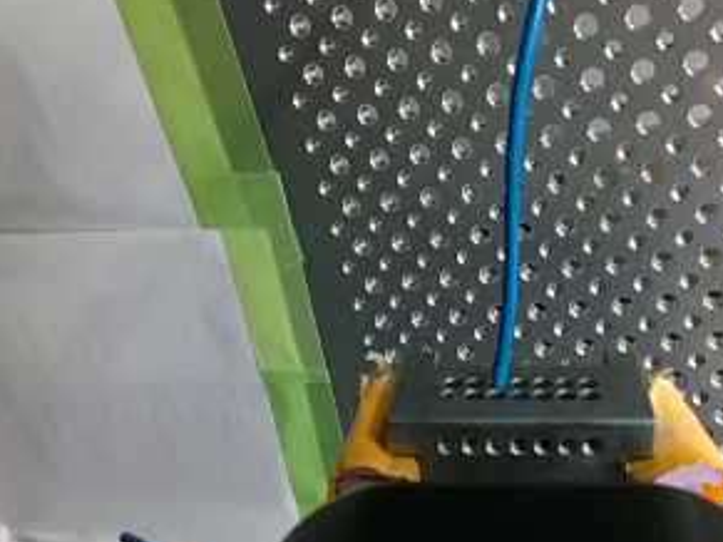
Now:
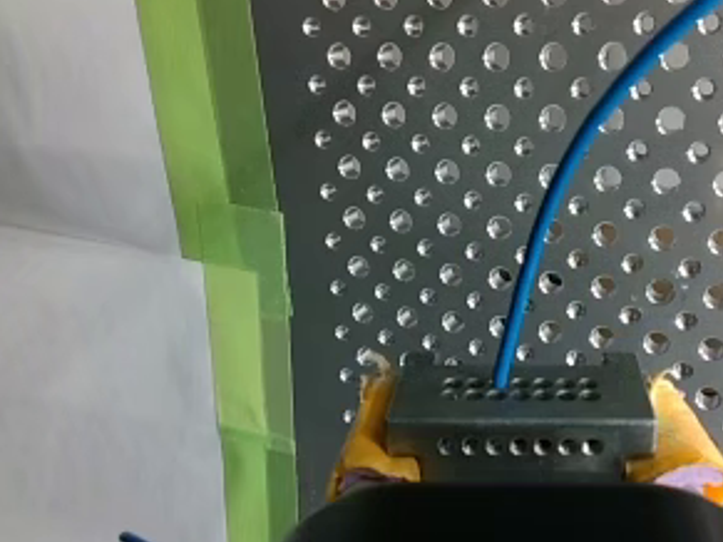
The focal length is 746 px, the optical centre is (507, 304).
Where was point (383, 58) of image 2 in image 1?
[337, 19]
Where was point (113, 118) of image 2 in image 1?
[119, 118]
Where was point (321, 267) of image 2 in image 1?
[320, 213]
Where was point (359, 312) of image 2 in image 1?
[359, 246]
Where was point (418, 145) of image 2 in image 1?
[380, 89]
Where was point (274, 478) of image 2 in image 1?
[316, 408]
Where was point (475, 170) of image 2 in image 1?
[433, 104]
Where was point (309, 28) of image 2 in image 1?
[271, 7]
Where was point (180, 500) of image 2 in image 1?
[240, 446]
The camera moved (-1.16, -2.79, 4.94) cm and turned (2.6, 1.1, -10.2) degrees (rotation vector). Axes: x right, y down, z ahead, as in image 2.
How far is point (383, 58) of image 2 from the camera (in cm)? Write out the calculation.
In image 1: (337, 19)
Lens distortion: small
Corrected for the turn = (337, 19) rotated by (-2.6, -1.1, 10.2) degrees = (375, 30)
Shift in y = 30 - 58 = -28 px
Pixels from centre = 30 - 304 = -274 px
Depth = (focal length × move down - pixels from centre × move ahead) / shift = (746 × (-2.79) - (-274) × 4.94) / (-28) = (-2081.34 - (-1353.56)) / (-28) = -727.78 / (-28) = 26.0 cm
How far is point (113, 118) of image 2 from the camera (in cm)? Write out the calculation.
In image 1: (119, 118)
Lens distortion: small
Corrected for the turn = (119, 118) rotated by (-2.6, -1.1, 10.2) degrees = (142, 85)
Shift in y = 85 - 118 = -33 px
Pixels from centre = 85 - 304 = -219 px
Depth = (focal length × move down - pixels from centre × move ahead) / shift = (746 × (-2.79) - (-219) × 4.94) / (-33) = (-2081.34 - (-1081.86)) / (-33) = -999.48 / (-33) = 30.3 cm
